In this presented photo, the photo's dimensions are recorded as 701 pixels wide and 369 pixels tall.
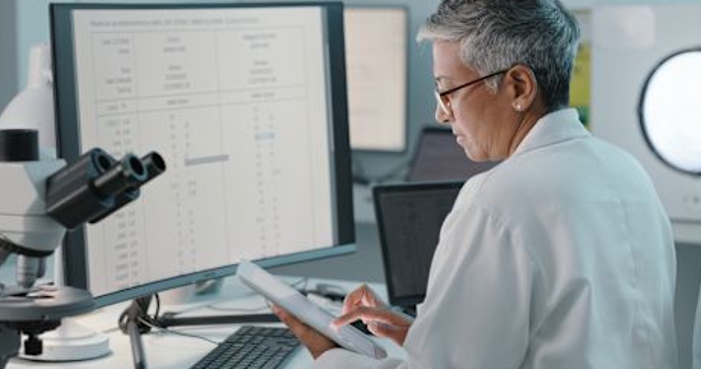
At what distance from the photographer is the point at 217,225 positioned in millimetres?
1870

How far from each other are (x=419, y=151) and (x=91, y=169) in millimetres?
2256

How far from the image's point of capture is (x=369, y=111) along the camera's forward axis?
3.64 m

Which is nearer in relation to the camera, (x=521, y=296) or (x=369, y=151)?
(x=521, y=296)

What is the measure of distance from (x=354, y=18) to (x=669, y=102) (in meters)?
1.09

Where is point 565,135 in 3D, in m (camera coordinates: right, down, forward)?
(0.25, -0.06, 1.57)

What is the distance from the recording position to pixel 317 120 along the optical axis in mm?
2013

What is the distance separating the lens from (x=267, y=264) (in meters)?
1.94

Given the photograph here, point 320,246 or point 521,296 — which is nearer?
point 521,296

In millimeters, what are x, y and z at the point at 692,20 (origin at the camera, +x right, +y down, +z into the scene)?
(712, -341, 2764)

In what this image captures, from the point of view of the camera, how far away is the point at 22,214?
1.28 m

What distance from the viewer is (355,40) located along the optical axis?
3622 millimetres

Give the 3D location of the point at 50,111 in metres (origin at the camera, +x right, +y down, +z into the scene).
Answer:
(-0.40, -0.10, 1.77)

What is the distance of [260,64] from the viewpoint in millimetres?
1924

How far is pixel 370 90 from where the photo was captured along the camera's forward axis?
363 cm

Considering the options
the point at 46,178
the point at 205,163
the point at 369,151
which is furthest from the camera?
the point at 369,151

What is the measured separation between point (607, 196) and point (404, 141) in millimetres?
2087

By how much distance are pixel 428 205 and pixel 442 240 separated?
0.64 m

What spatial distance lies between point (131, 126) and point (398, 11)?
6.30 ft

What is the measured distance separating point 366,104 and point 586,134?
2.07 meters

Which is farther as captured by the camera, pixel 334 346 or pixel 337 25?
pixel 337 25

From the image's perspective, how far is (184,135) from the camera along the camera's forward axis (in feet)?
5.95

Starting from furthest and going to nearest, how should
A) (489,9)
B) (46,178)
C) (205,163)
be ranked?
1. (205,163)
2. (489,9)
3. (46,178)
